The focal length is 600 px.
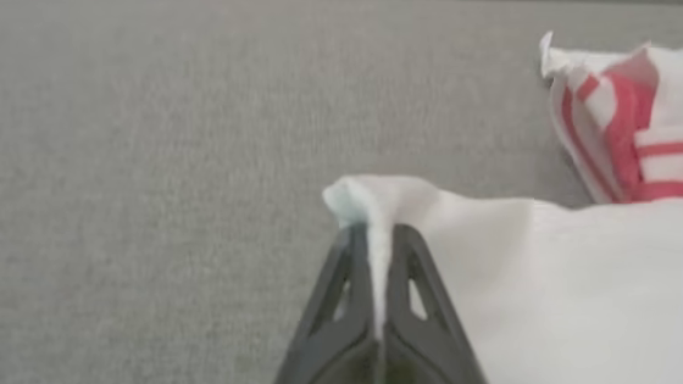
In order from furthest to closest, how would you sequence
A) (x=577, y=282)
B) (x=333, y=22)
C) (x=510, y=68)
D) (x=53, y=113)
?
1. (x=333, y=22)
2. (x=510, y=68)
3. (x=53, y=113)
4. (x=577, y=282)

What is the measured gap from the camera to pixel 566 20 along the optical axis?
0.939 feet

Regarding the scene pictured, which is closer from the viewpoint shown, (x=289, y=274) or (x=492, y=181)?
(x=289, y=274)

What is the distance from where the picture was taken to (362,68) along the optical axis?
241mm

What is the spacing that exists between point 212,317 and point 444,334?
87 millimetres

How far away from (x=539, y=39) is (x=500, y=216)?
0.567 ft

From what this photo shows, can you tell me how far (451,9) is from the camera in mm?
295

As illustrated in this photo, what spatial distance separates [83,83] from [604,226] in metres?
0.196

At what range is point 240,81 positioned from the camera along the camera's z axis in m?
0.232

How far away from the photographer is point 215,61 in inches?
9.66

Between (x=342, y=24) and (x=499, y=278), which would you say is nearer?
(x=499, y=278)

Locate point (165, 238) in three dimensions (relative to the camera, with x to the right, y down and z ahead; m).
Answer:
(-0.049, 0.013, 0.168)

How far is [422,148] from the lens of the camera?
0.650 feet

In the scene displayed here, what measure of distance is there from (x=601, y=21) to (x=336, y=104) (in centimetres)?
15.4

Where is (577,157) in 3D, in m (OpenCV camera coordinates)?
(0.070, -0.010, 0.173)

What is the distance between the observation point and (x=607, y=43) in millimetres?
265

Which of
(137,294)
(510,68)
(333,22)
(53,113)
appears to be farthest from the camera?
(333,22)

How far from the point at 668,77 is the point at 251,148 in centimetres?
12.9

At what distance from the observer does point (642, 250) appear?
11.5 cm

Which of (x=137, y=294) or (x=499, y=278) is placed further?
(x=137, y=294)

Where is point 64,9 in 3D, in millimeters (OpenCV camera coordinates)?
(-132, -88, 291)

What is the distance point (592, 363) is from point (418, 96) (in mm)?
137

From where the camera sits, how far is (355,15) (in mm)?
285
